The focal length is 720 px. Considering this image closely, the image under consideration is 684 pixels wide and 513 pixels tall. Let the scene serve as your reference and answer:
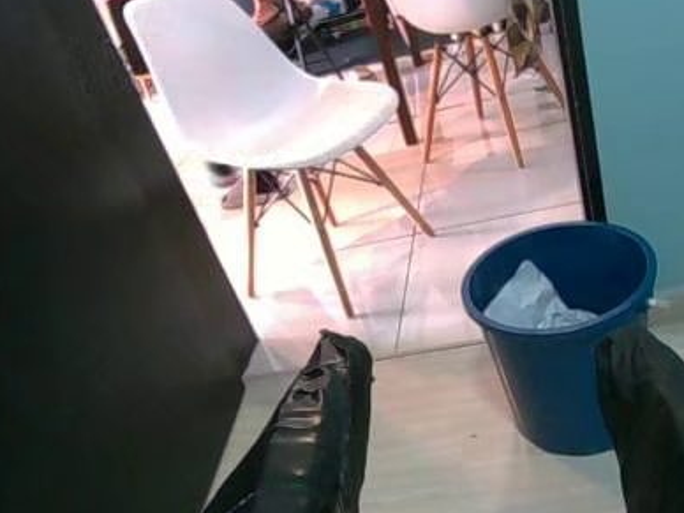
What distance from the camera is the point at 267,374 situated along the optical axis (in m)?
1.460

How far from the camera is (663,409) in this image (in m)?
0.079

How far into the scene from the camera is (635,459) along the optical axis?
0.086 m

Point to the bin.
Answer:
(563, 327)

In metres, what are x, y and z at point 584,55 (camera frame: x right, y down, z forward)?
(0.362, -0.300, 1.064)

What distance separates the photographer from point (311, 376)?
0.087m

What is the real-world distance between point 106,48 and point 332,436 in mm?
1233

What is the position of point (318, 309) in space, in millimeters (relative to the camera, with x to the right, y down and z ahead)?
(-50, 119, 1608)

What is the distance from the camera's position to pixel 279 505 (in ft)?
0.225

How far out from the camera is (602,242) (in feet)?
3.597

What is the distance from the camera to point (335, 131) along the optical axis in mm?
1476

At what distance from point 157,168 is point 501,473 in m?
0.764

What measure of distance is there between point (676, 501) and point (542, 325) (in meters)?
1.067

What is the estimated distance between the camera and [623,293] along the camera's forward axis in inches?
42.54
